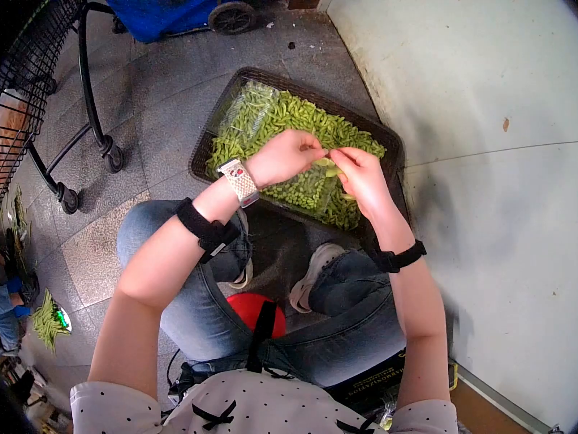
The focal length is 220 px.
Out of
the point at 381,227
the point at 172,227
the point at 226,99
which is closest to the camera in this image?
the point at 172,227

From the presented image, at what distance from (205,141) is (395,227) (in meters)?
0.568

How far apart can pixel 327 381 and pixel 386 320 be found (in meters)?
0.211

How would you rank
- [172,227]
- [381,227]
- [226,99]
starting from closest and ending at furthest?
[172,227], [381,227], [226,99]

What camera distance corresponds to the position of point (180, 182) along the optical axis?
26.84 inches

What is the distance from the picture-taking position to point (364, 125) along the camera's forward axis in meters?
0.706

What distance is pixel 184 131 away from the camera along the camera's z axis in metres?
0.678

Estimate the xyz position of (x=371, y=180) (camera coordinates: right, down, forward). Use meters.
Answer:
(0.110, -0.049, 0.280)

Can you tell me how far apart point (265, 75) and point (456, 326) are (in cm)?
117.1

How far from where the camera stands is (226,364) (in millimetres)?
359

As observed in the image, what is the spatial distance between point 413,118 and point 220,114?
626 millimetres

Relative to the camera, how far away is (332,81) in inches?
29.30

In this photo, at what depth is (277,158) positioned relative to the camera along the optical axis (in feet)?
0.802

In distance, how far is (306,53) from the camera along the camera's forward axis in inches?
28.54

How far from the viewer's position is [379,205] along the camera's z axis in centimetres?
27.4

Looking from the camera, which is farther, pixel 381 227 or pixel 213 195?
pixel 381 227

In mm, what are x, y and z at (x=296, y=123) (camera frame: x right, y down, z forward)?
(20, -302, 671)

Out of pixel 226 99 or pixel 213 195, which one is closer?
pixel 213 195

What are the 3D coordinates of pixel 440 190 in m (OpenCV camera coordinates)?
(0.497, -0.092, 0.603)

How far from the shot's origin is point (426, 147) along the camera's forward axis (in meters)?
0.605

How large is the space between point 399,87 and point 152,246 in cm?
81.2

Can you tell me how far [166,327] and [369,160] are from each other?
0.428 meters
